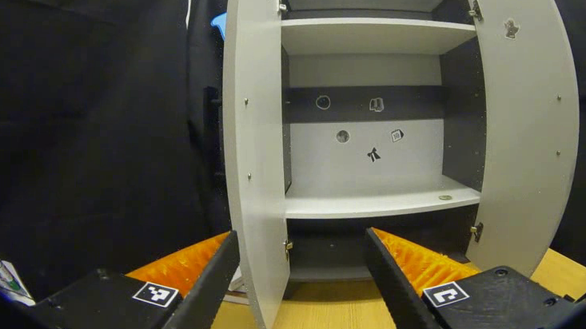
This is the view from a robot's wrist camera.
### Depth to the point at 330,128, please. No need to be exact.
About 72cm.

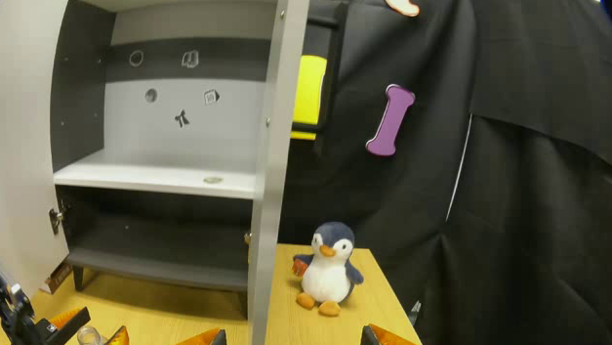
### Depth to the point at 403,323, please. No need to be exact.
About 57cm.

